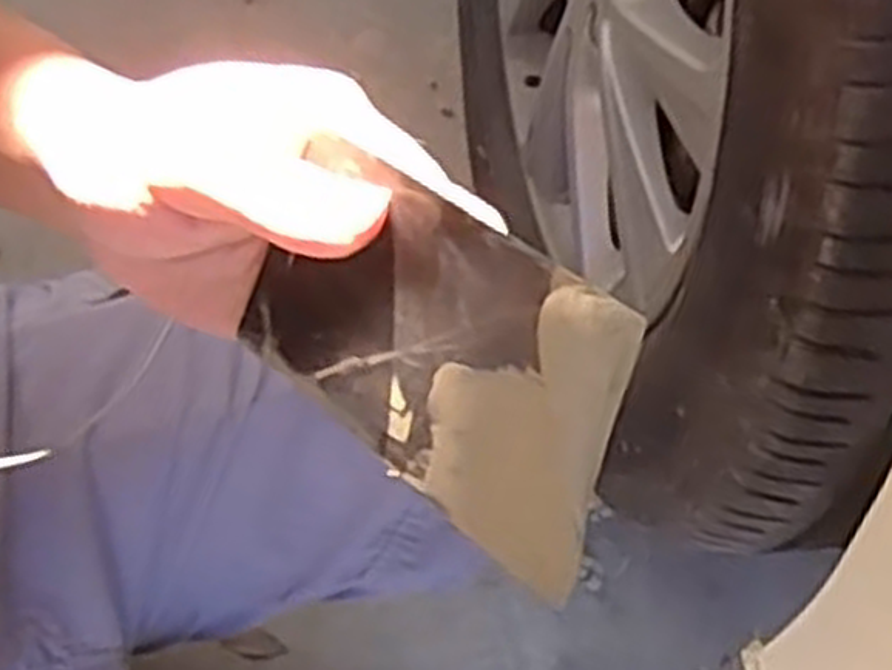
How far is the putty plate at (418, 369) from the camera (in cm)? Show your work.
Endpoints: (264, 258), (601, 468)
Actual span ≈ 9.5 cm
Span in pixels = sqrt((601 - 264)^2 + (468 - 258)^2) = 397 px
Focal length ≈ 1210 px
Depth = focal length * actual span / span in pixels = 1210 * 9.5 / 397 = 29.0 cm
